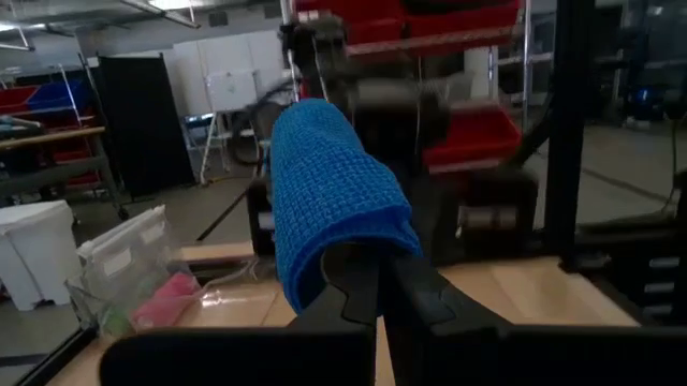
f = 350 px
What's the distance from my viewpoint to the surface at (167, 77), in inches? 172
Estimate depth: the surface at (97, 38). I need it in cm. 476
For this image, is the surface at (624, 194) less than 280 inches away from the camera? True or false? true
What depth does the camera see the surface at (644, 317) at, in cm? 41
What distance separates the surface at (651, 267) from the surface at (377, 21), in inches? 59
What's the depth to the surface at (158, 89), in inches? 168
